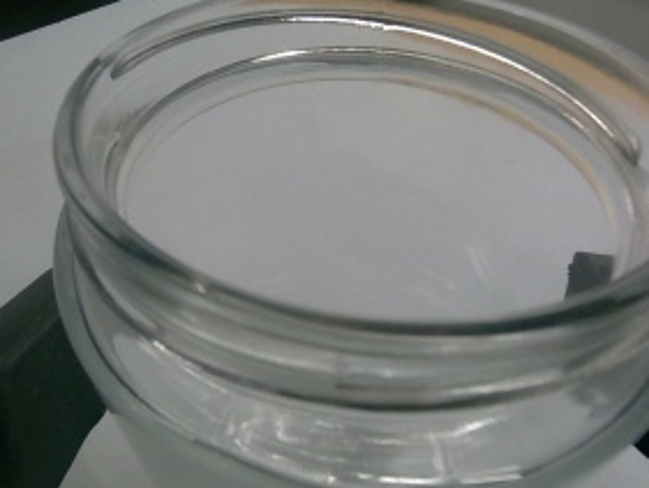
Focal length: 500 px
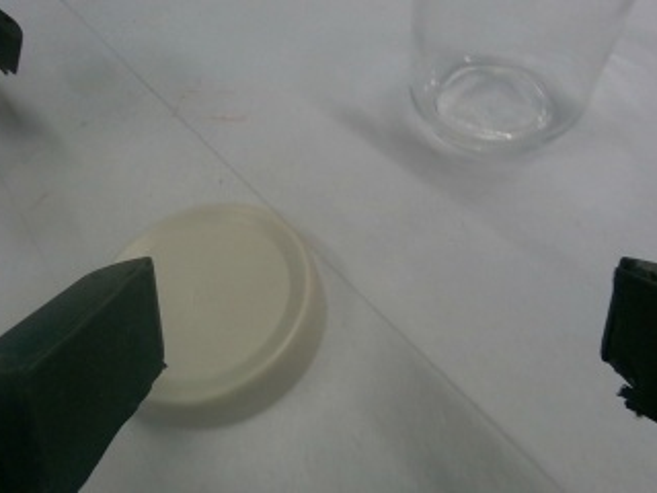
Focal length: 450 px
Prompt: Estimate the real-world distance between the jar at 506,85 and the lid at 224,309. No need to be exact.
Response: 0.19 meters

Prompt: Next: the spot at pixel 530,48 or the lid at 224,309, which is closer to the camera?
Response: the lid at 224,309

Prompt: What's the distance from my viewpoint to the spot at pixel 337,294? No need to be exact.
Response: 0.17 meters

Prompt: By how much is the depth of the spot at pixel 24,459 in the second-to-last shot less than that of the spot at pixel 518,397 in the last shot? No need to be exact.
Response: 0.08 meters

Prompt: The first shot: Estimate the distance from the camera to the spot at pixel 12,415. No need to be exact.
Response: 0.06 meters

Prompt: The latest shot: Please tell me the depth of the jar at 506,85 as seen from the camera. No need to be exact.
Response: 0.24 meters

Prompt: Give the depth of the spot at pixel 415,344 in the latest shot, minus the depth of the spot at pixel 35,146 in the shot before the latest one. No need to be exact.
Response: -0.13 meters

